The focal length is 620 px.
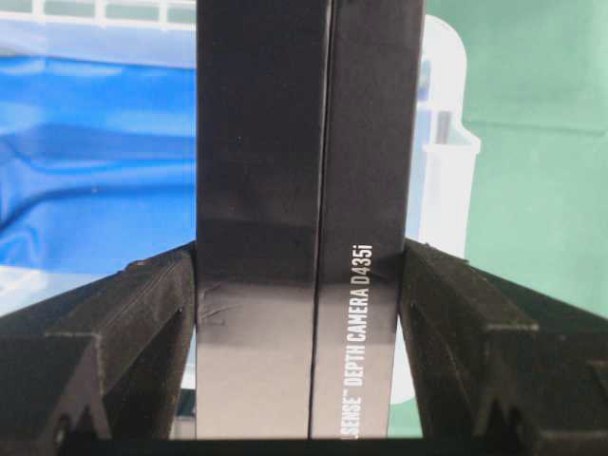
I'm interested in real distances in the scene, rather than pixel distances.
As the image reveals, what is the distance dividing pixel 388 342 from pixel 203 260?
0.162 ft

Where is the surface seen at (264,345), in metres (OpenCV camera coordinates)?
(-0.009, 0.027, 0.154)

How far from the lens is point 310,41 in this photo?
0.129 m

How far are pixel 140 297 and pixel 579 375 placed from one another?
0.079 m

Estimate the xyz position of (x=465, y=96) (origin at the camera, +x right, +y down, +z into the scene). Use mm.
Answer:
(119, -101, 447)

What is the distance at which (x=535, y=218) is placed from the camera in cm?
46.1

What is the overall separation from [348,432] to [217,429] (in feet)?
0.113

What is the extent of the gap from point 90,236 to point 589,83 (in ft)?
1.229

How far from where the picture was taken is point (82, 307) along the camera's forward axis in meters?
0.114

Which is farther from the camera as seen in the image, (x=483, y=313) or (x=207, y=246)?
(x=207, y=246)

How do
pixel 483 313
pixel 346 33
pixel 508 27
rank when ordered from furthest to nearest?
pixel 508 27 → pixel 346 33 → pixel 483 313

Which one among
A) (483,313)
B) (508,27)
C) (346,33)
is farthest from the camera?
(508,27)

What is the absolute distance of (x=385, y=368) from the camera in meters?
0.156

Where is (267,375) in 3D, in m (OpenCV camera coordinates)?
(-0.009, 0.036, 0.158)

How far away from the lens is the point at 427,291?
13.2 centimetres

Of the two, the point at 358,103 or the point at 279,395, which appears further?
the point at 279,395

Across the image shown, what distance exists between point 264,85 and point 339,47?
18mm

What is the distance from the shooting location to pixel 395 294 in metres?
0.148

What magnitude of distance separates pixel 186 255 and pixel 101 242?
0.324 m

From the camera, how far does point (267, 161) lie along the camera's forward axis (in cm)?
13.8

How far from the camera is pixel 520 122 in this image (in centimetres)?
44.9

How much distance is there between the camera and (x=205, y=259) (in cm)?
14.5
